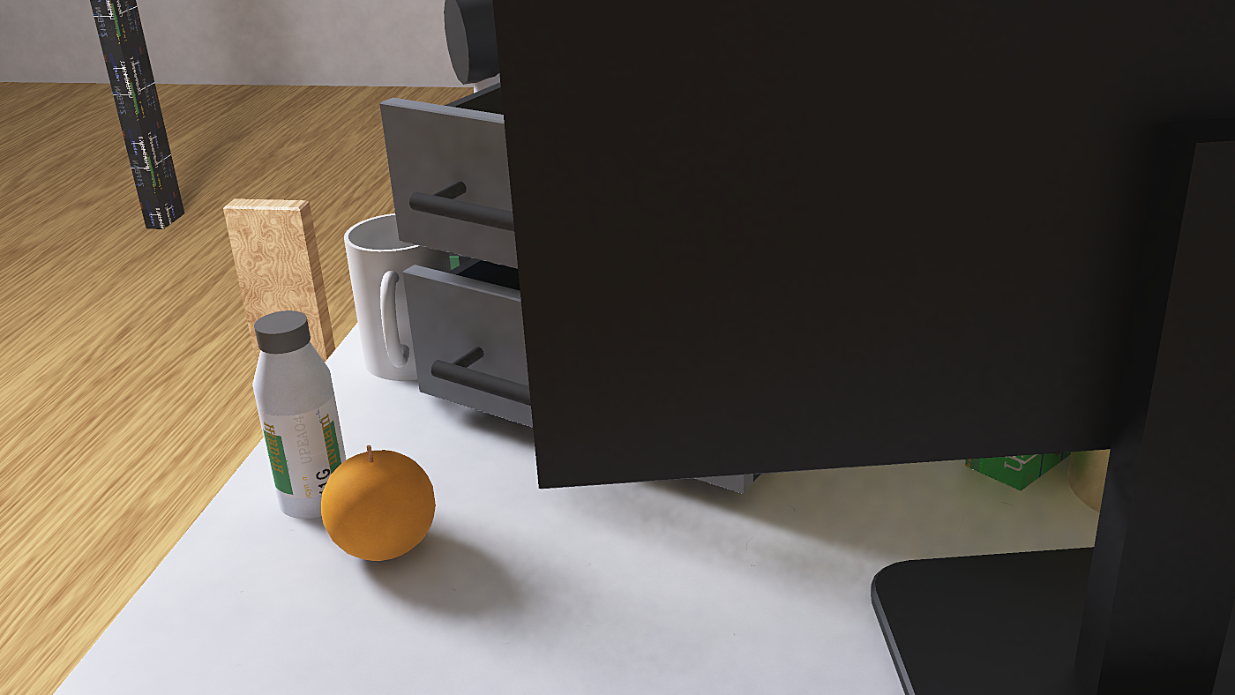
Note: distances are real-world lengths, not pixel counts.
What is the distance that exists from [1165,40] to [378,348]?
58.6cm

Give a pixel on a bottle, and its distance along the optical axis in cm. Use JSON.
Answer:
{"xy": [296, 413], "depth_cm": 70.8}

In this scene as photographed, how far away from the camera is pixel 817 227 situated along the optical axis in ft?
1.556

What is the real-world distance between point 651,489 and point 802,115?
34.9 centimetres

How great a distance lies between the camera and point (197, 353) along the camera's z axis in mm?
2612

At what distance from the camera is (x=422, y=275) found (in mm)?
786

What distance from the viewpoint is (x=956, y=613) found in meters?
0.623

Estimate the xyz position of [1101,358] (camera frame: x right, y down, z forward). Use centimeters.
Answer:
(20.2, 0.5, 50.9)

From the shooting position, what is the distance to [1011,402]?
516 mm

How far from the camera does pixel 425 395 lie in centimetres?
87.0

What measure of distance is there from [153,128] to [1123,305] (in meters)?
3.100

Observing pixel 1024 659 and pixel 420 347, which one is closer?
pixel 1024 659

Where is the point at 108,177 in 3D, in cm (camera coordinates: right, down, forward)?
(-154.0, -51.3, 367.4)

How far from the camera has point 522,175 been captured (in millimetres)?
458

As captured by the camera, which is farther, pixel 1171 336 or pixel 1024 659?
pixel 1024 659

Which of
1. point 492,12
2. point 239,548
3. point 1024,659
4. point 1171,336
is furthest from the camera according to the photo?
point 492,12

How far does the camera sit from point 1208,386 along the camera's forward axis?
0.486 m

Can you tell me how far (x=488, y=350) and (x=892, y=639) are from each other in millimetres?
314
